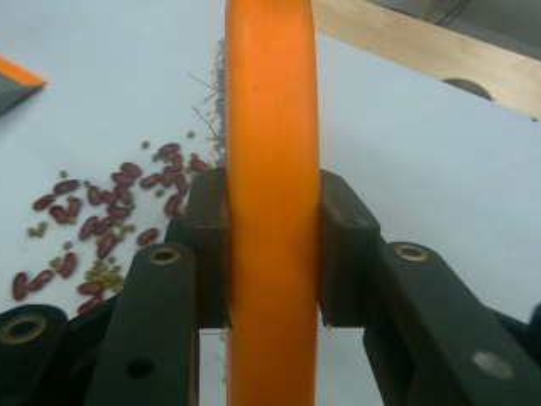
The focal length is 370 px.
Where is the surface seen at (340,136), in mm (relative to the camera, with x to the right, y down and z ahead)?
(50, -48, 270)

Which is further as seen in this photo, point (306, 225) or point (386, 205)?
point (386, 205)

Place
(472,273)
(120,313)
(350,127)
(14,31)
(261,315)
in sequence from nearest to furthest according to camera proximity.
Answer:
(120,313), (261,315), (472,273), (350,127), (14,31)

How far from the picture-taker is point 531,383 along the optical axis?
4.9cm

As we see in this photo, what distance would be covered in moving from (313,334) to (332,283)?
0.014m

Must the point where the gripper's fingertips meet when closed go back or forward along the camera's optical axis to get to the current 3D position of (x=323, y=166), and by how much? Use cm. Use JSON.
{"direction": "forward", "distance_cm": 14.3}

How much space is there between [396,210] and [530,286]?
0.082 metres

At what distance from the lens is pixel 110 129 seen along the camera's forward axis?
0.858 ft

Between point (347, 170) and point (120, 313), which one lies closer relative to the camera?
point (120, 313)

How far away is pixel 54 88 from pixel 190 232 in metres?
0.277

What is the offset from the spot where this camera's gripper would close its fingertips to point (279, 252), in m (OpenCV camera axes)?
(0.003, 0.002, -0.032)

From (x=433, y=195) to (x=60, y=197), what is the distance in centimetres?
24.5

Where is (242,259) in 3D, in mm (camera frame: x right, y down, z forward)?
(-6, 12, 80)

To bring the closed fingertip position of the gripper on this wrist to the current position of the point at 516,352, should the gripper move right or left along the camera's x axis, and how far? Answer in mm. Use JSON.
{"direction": "right", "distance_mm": 35}

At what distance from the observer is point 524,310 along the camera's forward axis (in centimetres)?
21.4

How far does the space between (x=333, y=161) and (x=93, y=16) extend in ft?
0.867

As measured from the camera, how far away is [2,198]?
8.94 inches

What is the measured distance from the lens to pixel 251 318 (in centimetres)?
7.9

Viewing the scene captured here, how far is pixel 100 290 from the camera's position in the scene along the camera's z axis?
0.655ft

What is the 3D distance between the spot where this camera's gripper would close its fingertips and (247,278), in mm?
33

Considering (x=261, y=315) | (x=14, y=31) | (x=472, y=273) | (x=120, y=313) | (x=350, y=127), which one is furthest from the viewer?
(x=14, y=31)

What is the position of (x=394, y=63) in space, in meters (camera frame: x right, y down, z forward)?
(0.102, -0.116, 0.314)

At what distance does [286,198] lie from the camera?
7.8cm

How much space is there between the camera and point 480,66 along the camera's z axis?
34.4 centimetres

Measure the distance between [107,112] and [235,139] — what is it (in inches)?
9.23

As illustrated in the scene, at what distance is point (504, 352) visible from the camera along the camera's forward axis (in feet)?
0.174

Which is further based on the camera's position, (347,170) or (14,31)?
(14,31)
